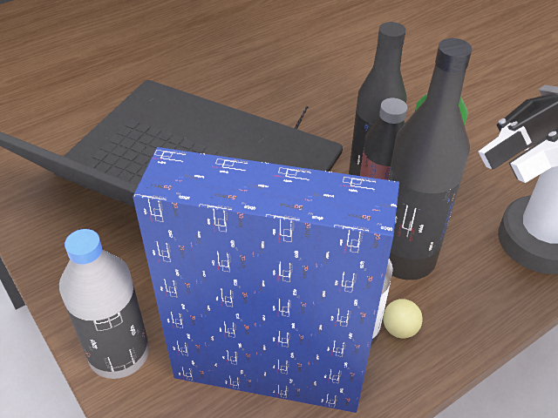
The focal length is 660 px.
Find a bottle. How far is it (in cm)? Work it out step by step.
Location: (430, 165)
Edge pixels: (394, 148), (464, 168)
Size in the image = sqrt((464 - 394)**2 + (168 - 148)**2) = 73 px
Real size ~ 7.3 cm
Depth = focal length * real size / size in the image = 660 * 7.3 / 73 = 66.0 cm
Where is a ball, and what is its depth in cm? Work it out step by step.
Location: (402, 318)
Edge pixels: (389, 332), (416, 305)
Size in the image = sqrt((416 - 389)**2 + (332 - 305)**2) = 38 px
Real size ~ 4.2 cm
Depth = focal length * real size / size in the image = 660 * 4.2 / 38 = 72.9 cm
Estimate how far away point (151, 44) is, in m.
1.125
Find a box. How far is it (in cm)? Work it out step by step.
Location: (266, 273)
Edge pixels: (148, 264), (380, 297)
Size in the image = sqrt((380 - 148)**2 + (297 - 264)**2) = 234 px
Real size ~ 19.5 cm
Depth = focal length * real size / size in the image = 660 * 19.5 / 234 = 55.0 cm
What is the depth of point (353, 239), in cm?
48.0
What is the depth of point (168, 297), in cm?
58.7
